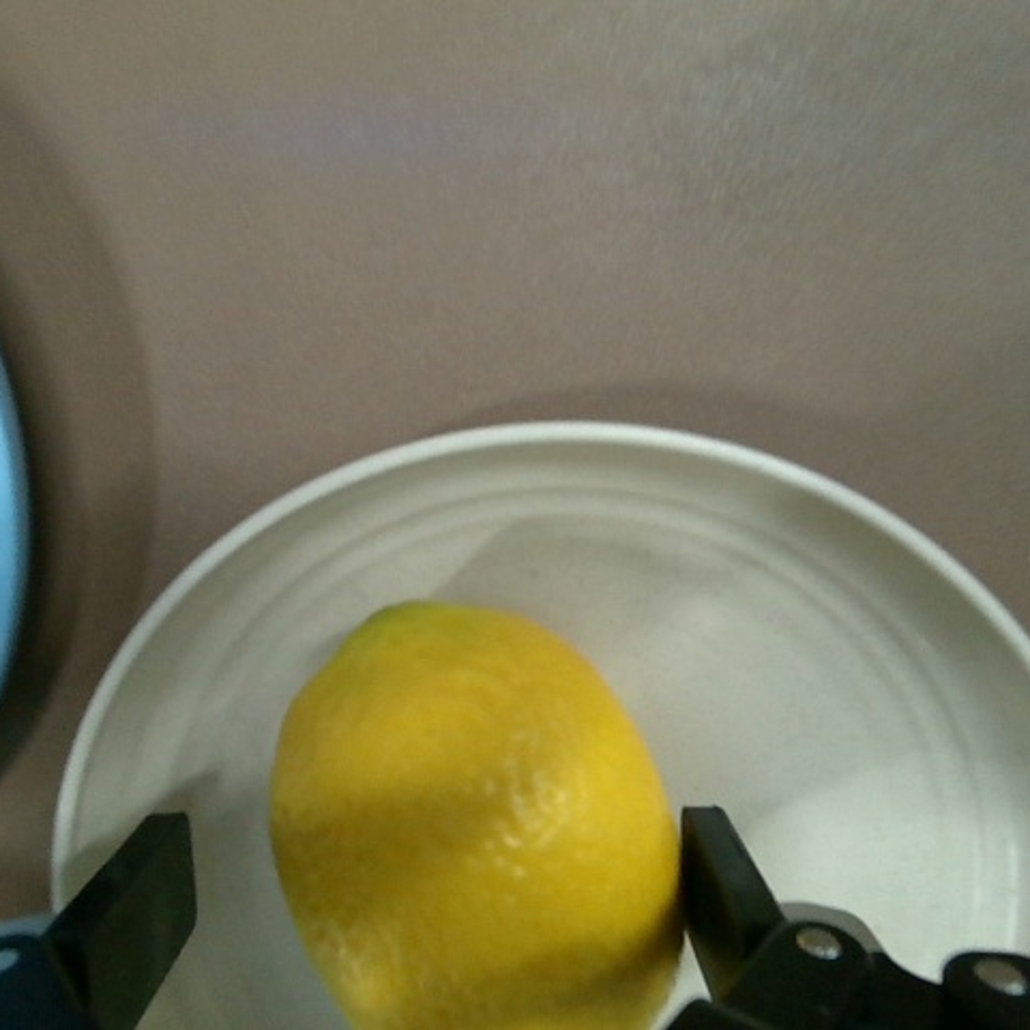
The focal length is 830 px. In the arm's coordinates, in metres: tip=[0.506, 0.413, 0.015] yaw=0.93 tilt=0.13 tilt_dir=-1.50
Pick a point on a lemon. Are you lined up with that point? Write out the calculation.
Lemon: pixel (477, 842)
Going straight down, the gripper lands at: (440, 820)
Offset right in the image: about 0.012 m
Offset up in the image: about 0.021 m (measured in the arm's xy plane; from this camera angle, the point appears below the landing spot)
Image right, in the arm's axes = (cos(yaw), sin(yaw)) = (cos(0.93), sin(0.93)) = (0.598, 0.802)
Image up, in the arm's axes = (-sin(yaw), cos(yaw)) = (-0.802, 0.598)
Move = offset right * image right + offset up * image up = 0.012 * (0.598, 0.802) + 0.021 * (-0.802, 0.598) = (-0.010, 0.022) m
Target = tip + move = (0.506, 0.413) + (-0.010, 0.022) = (0.496, 0.435) m
Length of the move = sqrt((-0.010)^2 + 0.022^2) = 0.024 m
Lined up (within 0.02 m)? 0.024 >= 0.02, so no
